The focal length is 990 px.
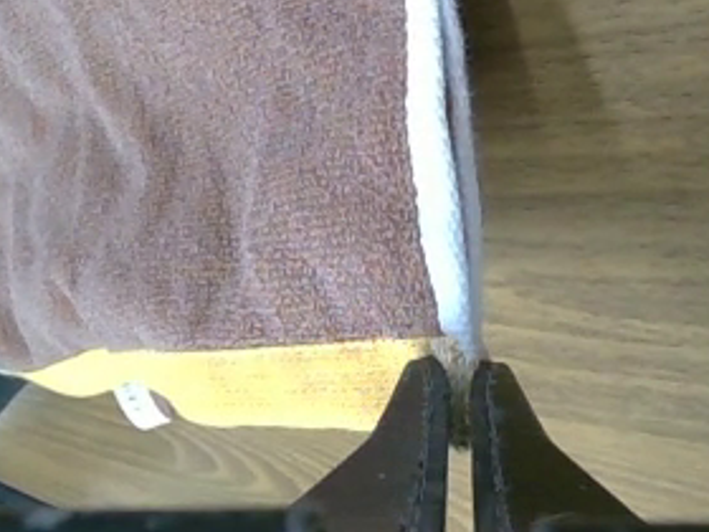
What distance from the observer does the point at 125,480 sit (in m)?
0.45

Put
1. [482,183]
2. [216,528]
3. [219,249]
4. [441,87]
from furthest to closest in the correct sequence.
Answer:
[219,249], [482,183], [441,87], [216,528]

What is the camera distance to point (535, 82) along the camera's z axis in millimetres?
176

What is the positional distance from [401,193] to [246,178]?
0.163 feet

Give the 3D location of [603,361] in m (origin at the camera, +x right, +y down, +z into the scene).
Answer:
(0.053, 0.019, 0.205)

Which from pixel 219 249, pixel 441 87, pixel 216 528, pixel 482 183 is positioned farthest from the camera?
pixel 219 249

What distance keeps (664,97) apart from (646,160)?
14 mm

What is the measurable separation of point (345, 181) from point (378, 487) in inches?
4.30

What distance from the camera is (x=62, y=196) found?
0.29m

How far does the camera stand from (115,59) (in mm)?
241

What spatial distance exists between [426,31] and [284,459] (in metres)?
0.20

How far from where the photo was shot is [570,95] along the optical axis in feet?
0.56

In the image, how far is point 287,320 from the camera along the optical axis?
0.23 meters

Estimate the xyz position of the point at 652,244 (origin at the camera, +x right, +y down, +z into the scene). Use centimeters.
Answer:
(5.5, -0.4, 17.9)

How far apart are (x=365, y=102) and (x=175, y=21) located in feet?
0.18

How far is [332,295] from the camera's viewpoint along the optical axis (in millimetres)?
209

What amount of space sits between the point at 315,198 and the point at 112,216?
87 mm

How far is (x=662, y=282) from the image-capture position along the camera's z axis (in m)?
0.18

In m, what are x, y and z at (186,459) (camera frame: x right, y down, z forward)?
(-0.063, 0.072, 0.390)

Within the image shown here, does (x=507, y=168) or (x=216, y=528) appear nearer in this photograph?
(x=216, y=528)

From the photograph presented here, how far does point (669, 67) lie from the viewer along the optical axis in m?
0.16

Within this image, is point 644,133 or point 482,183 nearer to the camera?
point 644,133
